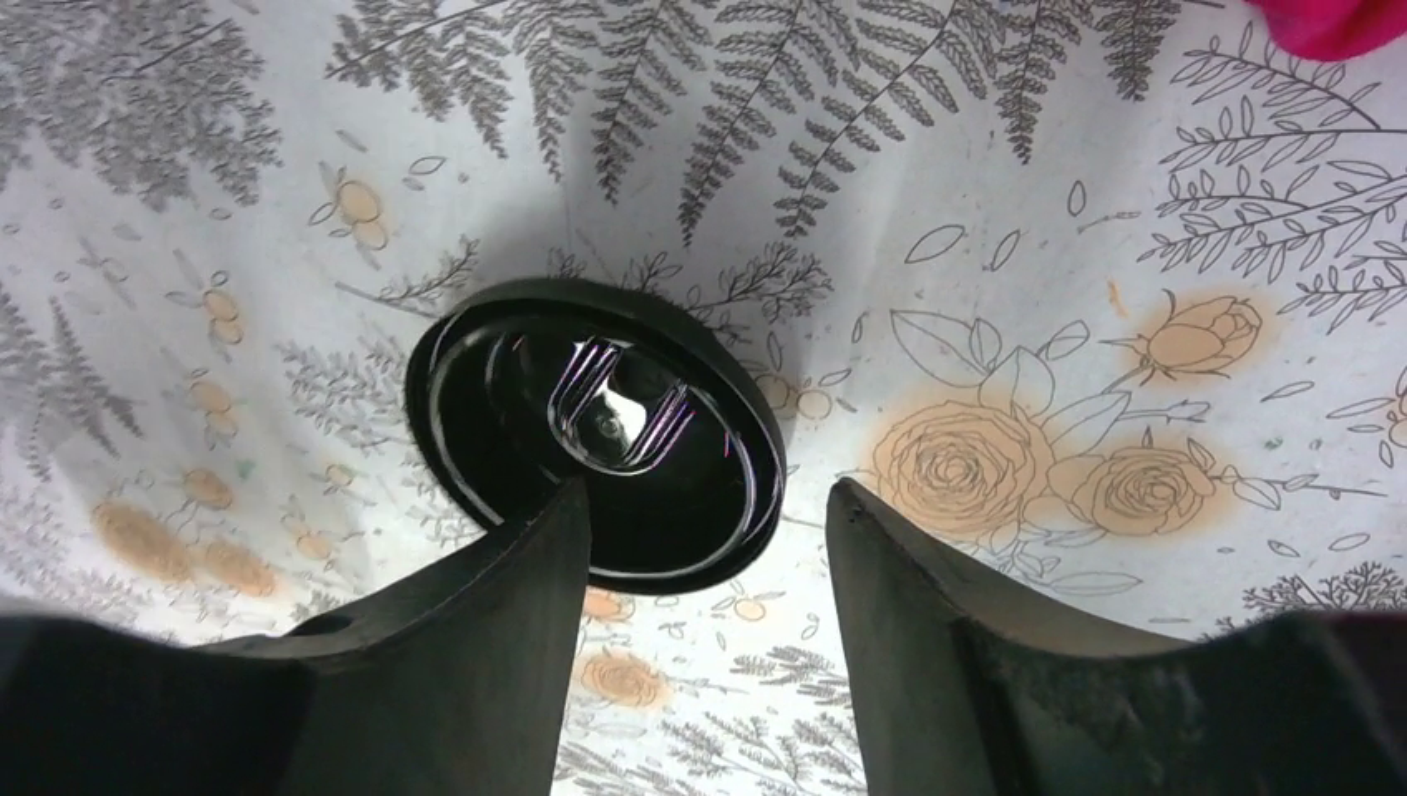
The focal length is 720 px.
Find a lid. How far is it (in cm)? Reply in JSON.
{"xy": [573, 382], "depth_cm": 16.7}
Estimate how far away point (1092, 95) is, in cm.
12.2
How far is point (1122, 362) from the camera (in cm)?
14.7
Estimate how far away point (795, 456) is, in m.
0.178
